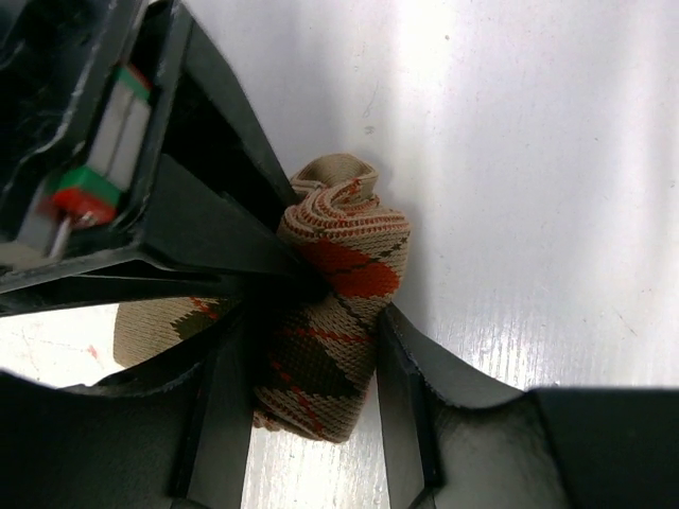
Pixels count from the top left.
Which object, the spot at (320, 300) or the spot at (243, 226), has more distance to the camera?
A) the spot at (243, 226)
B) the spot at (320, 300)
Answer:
B) the spot at (320, 300)
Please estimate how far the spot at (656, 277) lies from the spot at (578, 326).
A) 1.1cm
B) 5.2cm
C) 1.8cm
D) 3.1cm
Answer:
D) 3.1cm
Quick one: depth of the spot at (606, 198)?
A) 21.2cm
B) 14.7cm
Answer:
B) 14.7cm
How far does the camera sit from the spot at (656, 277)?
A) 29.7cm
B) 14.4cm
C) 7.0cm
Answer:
B) 14.4cm
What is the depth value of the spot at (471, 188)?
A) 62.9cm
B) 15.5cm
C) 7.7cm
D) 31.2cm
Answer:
B) 15.5cm
